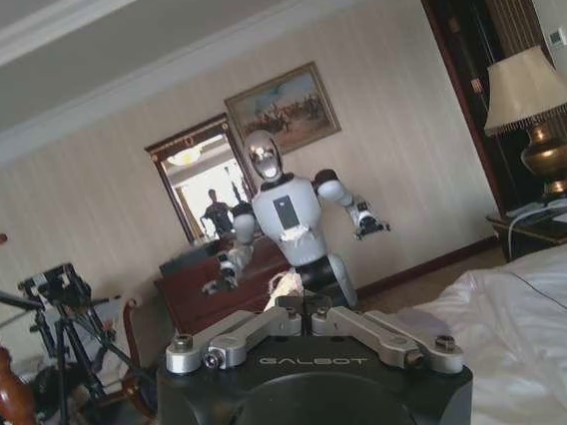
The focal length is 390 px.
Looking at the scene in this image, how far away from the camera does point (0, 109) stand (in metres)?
2.86

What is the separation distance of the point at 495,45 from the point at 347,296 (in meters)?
2.27

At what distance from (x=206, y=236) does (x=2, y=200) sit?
1.88m

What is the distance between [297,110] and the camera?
3210 millimetres

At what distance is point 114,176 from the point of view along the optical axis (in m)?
3.36

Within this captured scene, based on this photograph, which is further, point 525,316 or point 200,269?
point 200,269

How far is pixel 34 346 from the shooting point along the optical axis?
357.1 cm

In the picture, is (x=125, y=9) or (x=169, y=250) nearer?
(x=125, y=9)

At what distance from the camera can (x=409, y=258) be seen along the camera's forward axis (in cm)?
331.3

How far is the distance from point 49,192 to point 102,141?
66.8cm

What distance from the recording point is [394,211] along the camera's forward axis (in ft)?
10.76

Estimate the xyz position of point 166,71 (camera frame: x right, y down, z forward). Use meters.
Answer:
(-0.978, -1.179, 3.246)

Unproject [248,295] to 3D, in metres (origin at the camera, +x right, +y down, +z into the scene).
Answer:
(-0.264, 0.624, 2.927)

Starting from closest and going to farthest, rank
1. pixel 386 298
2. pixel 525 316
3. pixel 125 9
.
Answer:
pixel 525 316 < pixel 125 9 < pixel 386 298

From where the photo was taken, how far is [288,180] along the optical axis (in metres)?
1.74

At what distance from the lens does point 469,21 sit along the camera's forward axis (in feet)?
9.58

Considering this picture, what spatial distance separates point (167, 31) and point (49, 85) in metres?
0.95

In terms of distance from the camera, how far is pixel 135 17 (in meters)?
2.43

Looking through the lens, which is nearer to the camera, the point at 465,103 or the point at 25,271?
the point at 465,103

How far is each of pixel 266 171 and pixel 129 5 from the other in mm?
1477

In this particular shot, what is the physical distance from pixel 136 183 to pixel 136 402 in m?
1.73

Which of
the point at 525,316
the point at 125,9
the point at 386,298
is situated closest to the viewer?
the point at 525,316

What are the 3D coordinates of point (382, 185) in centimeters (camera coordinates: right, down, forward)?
(82.6, -22.8, 326.3)
